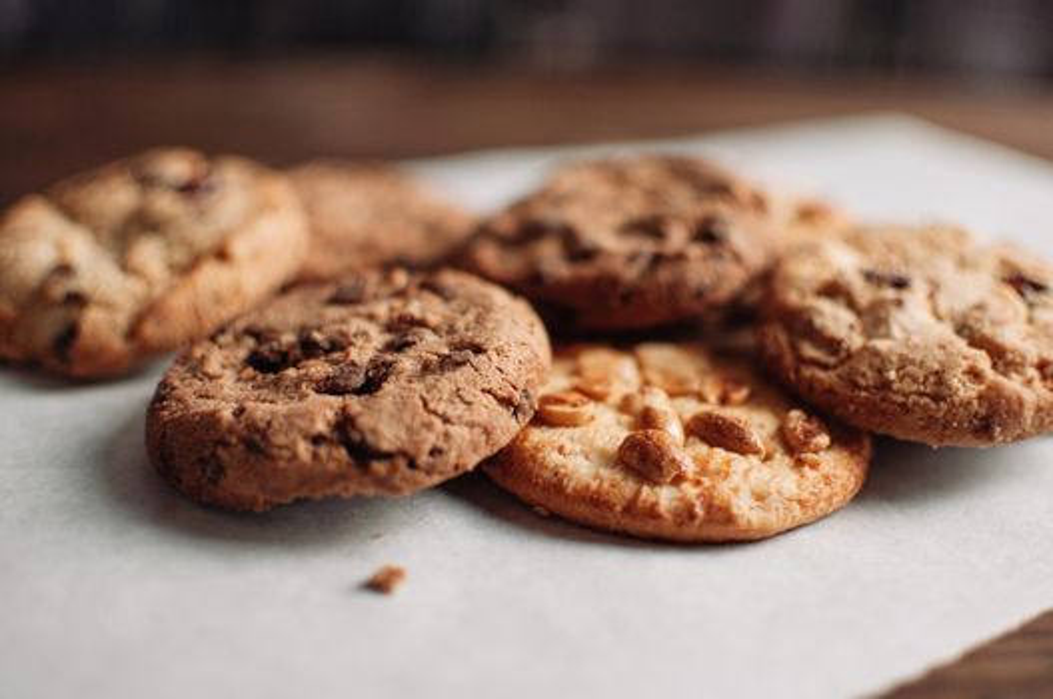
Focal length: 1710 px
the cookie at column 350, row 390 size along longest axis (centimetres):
6.6
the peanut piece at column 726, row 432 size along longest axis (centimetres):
1.3
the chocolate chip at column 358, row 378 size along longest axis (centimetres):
1.3
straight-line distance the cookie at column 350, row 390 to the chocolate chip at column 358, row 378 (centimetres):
0.3
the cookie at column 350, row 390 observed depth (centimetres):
27.4
